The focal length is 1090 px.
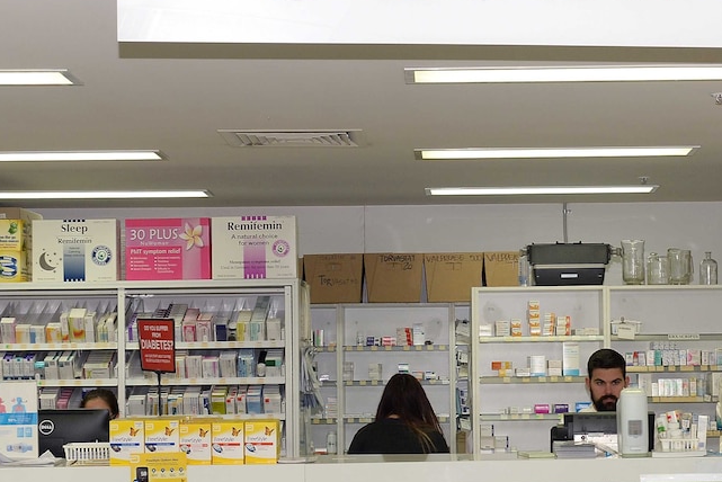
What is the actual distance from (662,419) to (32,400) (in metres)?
2.85

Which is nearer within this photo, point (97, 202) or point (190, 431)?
point (190, 431)

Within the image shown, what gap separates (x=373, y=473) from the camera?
441 centimetres

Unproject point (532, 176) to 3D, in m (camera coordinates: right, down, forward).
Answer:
(1.35, -0.51, 8.55)

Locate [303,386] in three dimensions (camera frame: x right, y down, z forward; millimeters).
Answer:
(-406, 1034, 7770)

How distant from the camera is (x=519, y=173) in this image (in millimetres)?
8409

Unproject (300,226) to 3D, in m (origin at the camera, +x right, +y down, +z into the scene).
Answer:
(-0.57, -0.13, 10.29)

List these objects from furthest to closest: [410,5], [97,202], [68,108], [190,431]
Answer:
[97,202], [68,108], [190,431], [410,5]

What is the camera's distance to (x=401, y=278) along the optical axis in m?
9.74

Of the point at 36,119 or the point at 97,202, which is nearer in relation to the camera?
the point at 36,119

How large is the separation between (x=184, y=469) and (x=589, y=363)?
3302 mm

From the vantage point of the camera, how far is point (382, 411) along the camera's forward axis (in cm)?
683

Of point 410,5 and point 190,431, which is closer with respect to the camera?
point 410,5

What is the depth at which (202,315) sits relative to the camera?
25.4ft

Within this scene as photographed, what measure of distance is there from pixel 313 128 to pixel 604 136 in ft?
6.12

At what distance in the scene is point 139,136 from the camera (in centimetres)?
684

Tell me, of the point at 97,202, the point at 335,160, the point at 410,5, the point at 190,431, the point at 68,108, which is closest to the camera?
the point at 410,5

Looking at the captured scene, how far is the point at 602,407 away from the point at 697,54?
15.8 feet

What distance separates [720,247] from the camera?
1010 centimetres

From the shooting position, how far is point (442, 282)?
968 centimetres

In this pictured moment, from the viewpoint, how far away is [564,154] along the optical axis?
24.7 feet

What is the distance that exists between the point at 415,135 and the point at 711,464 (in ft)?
10.2

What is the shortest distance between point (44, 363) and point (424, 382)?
354cm
